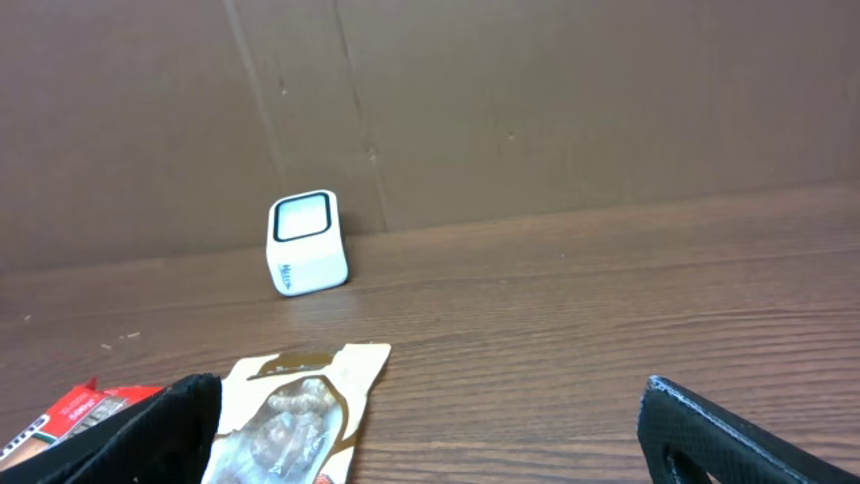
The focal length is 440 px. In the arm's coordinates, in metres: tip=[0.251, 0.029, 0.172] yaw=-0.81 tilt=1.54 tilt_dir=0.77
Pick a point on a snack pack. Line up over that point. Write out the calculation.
Snack pack: at (293, 397)
Where the gripper would land: below the picture
Gap right in the picture: about -0.135 m
Gap up in the picture: about 0.177 m
Picture right, in the arm's axes = (cos(yaw), sin(yaw)) = (cos(-0.81), sin(-0.81)) = (0.689, -0.724)
Picture up, in the arm's axes = (-sin(yaw), cos(yaw)) = (0.724, 0.689)
Move = gap right * picture right + gap up * picture up = -0.135 * (0.689, -0.724) + 0.177 * (0.724, 0.689) = (0.035, 0.220) m
Goal = tip + move = (0.251, 0.029) + (0.035, 0.220) = (0.286, 0.249) m
Length of the move = sqrt(0.035^2 + 0.220^2) = 0.223 m
Already lined up (within 0.02 m)? 0.223 >= 0.02, so no
